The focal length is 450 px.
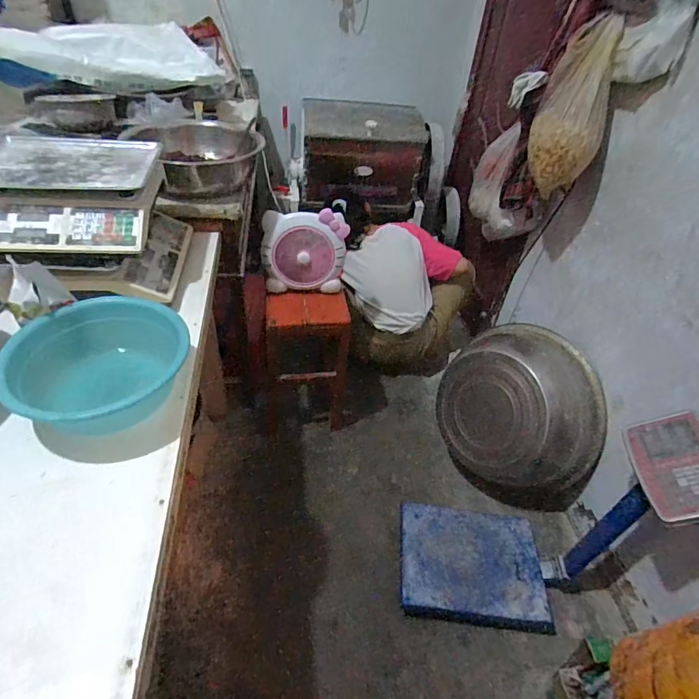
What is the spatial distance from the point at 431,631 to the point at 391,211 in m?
1.614

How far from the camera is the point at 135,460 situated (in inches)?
26.87

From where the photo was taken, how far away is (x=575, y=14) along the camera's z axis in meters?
1.193

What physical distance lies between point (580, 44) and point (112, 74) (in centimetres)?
132.7

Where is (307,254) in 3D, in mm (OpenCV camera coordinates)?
(-128, -291, 1395)

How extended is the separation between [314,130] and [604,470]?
1645mm

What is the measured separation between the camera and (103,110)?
132.2 cm

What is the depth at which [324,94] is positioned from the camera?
7.037ft

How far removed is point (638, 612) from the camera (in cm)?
122.9

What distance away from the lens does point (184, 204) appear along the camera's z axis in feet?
3.827

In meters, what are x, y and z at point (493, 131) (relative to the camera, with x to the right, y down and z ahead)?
(0.610, -0.923, 1.930)

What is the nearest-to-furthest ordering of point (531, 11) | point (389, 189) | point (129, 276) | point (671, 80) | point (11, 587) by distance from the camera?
point (11, 587) → point (129, 276) → point (671, 80) → point (531, 11) → point (389, 189)

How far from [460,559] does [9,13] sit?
90.12 inches

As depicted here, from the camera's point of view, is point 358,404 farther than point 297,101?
No

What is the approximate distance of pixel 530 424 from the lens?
1.325 m

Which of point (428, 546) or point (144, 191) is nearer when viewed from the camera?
point (144, 191)

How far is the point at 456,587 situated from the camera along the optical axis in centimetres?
124.7

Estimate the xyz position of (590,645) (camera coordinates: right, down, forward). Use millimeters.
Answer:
(551, 679, 1031)

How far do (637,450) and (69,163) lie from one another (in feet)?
4.379

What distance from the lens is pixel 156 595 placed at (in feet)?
1.837

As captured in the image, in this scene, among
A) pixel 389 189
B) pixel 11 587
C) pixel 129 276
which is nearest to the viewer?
pixel 11 587

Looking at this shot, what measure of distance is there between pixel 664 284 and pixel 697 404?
0.296 metres

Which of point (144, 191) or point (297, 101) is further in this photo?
point (297, 101)
